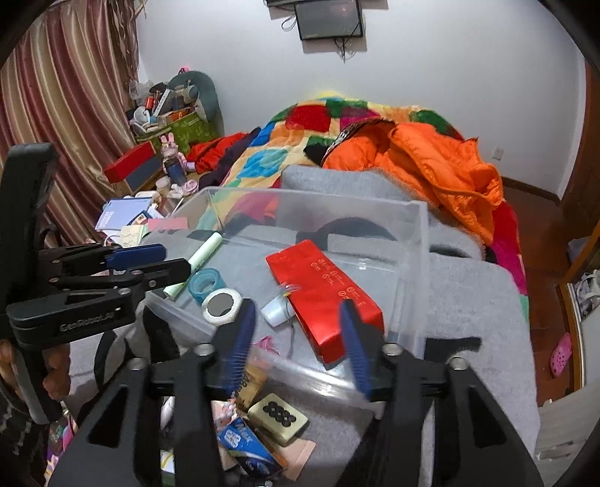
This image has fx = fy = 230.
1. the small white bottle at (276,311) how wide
Around 2.6 centimeters, I'd say.
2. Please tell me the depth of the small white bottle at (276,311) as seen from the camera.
Looks like 19.4 centimeters.
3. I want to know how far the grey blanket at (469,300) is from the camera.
It's about 17.2 centimeters away.
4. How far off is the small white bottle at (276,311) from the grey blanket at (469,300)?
Looks like 18.5 centimeters.
